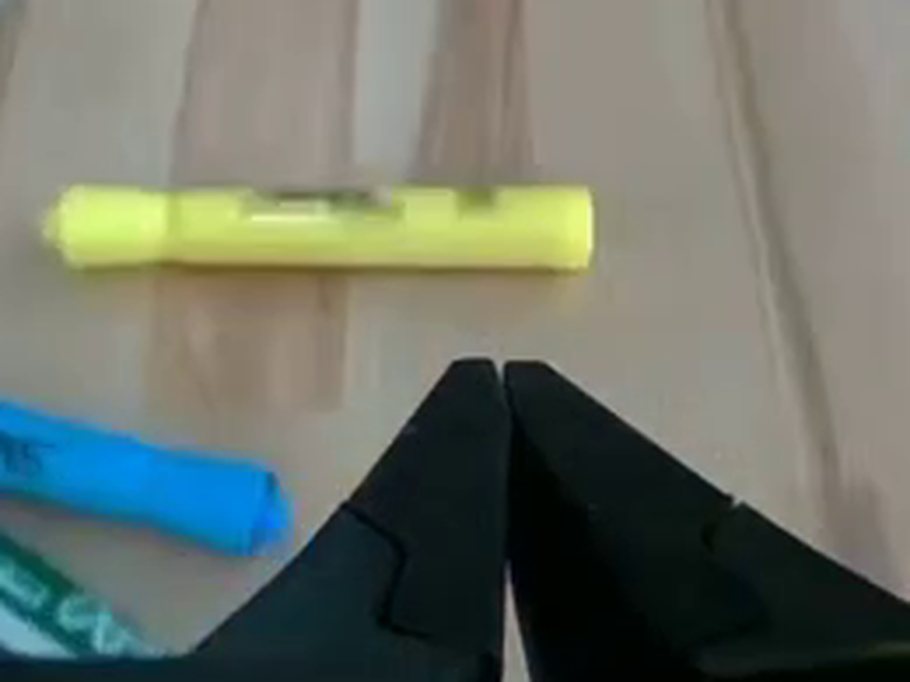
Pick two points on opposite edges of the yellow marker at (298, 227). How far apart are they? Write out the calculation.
Actual size ≈ 12.2 cm
Endpoints: (43, 227), (589, 227)
Size in the image = 589 - 43 = 546 px
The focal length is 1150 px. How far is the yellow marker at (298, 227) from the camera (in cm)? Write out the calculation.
Distance = focal length * actual size / size in the image = 1150 * 12.2 / 546 = 25.7 cm
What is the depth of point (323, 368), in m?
0.25
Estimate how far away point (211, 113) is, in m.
0.28
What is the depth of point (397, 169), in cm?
27.3
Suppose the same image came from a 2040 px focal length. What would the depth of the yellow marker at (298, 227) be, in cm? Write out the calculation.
Distance = focal length * actual size / size in the image = 2040 * 12.2 / 546 = 45.6 cm
